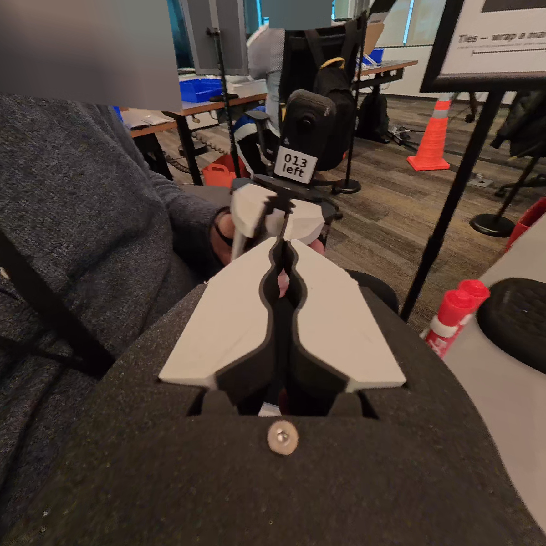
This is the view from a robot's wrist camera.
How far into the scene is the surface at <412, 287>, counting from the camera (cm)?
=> 75.9cm
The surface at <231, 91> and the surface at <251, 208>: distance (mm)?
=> 1878mm
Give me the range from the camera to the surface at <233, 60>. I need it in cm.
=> 110.7cm
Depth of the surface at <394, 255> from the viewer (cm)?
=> 145.7cm
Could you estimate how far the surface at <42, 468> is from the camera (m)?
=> 0.163m
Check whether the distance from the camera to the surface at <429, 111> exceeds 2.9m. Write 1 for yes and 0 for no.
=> 1
